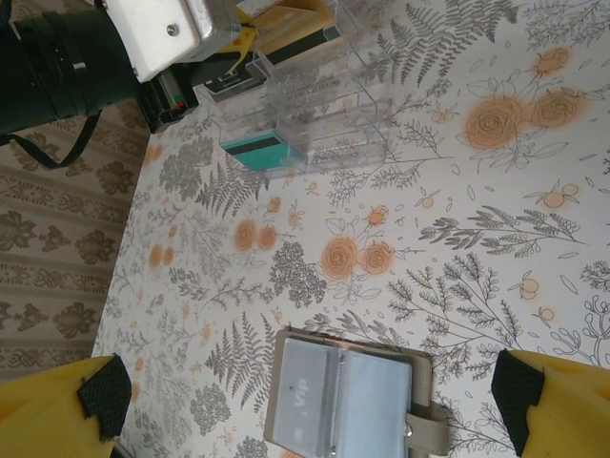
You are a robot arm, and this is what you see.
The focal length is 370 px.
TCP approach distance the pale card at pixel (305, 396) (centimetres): 16.7
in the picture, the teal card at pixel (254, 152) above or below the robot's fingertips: above
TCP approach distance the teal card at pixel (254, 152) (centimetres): 34.9
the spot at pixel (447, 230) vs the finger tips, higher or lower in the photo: higher
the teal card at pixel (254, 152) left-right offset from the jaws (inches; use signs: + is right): -2.3
